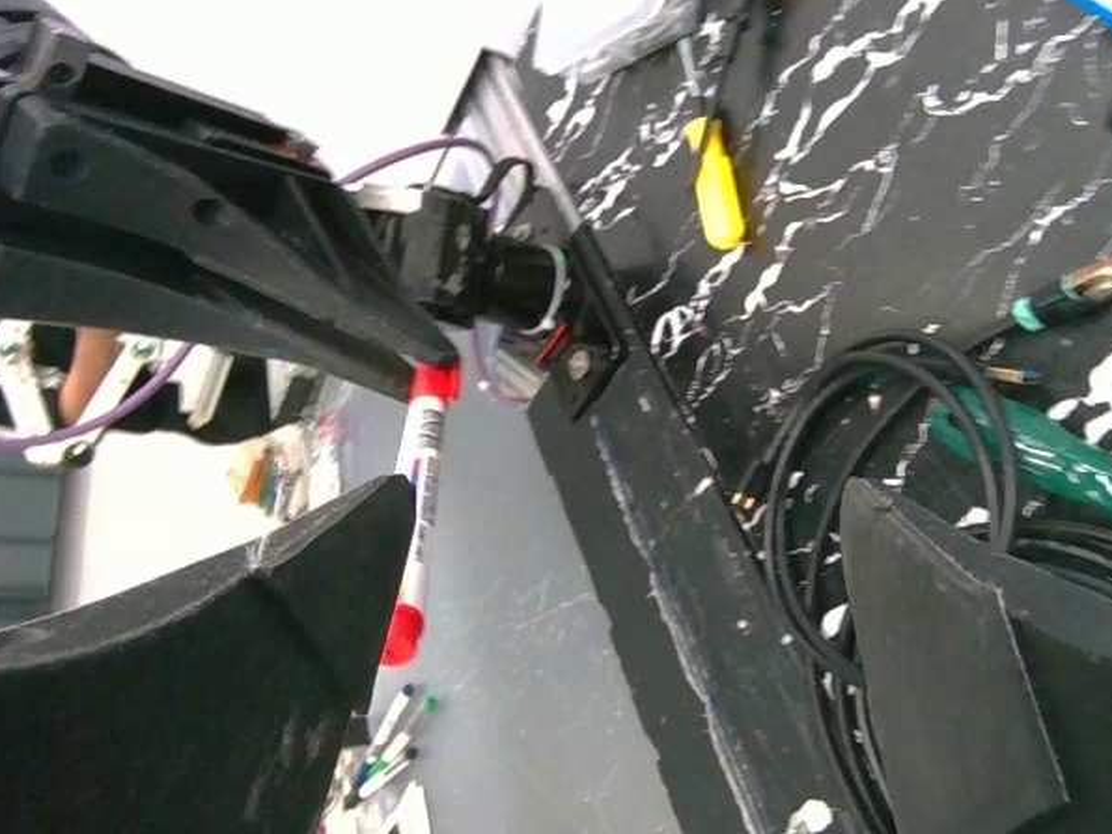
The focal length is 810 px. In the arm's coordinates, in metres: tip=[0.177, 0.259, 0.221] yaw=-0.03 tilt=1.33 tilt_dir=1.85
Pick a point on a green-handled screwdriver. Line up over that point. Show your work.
Green-handled screwdriver: pixel (1066, 465)
Spot straight below the gripper: (1094, 555)
Offset right in the picture ≈ 0.000 m
Offset up in the picture ≈ 0.029 m
Picture right, in the arm's axes = (cos(yaw), sin(yaw)) = (cos(-0.03), sin(-0.03)) = (1.000, -0.030)
Picture up, in the arm's axes = (-sin(yaw), cos(yaw)) = (0.030, 1.000)
Move = offset right * picture right + offset up * picture up = 0.000 * (1.000, -0.030) + 0.029 * (0.030, 1.000) = (0.001, 0.029) m
New position = tip + move = (0.177, 0.259) + (0.001, 0.029) = (0.178, 0.288) m
Length of the move = sqrt(0.001^2 + 0.029^2) = 0.029 m
Lined up before moving (within 0.02 m)? 0.029 >= 0.02, so no
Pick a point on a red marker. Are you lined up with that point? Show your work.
Red marker: pixel (433, 390)
Spot straight below the gripper: (1094, 555)
Offset right in the picture ≈ -0.106 m
Offset up in the picture ≈ 0.048 m
Picture right, in the arm's axes = (cos(yaw), sin(yaw)) = (cos(-0.03), sin(-0.03)) = (1.000, -0.030)
Picture up, in the arm's axes = (-sin(yaw), cos(yaw)) = (0.030, 1.000)
Move = offset right * picture right + offset up * picture up = -0.106 * (1.000, -0.030) + 0.048 * (0.030, 1.000) = (-0.105, 0.051) m
New position = tip + move = (0.177, 0.259) + (-0.105, 0.051) = (0.072, 0.310) m
Length of the move = sqrt((-0.105)^2 + 0.051^2) = 0.117 m
Lined up (within 0.02 m)? 0.117 >= 0.02, so no
